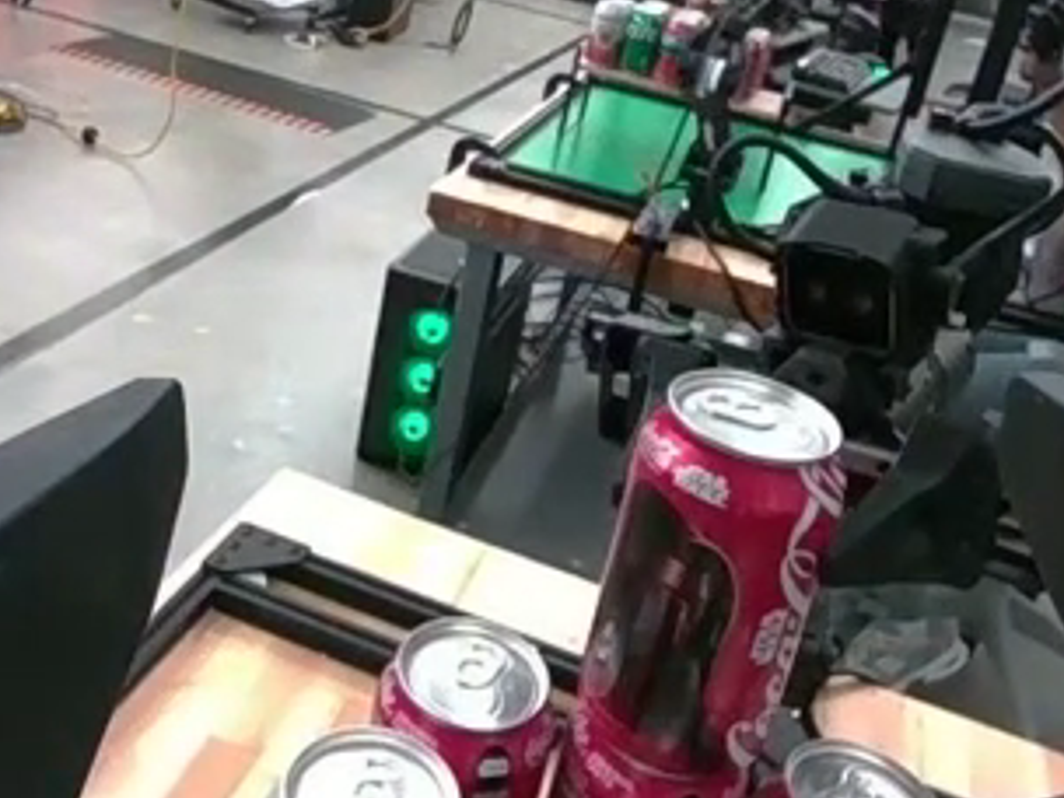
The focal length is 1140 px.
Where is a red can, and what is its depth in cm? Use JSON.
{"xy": [729, 505], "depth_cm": 33.2}
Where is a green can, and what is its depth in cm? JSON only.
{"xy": [645, 29], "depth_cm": 218.1}
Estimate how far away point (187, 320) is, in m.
3.066
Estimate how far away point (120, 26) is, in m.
5.581
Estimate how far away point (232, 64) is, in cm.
538.1
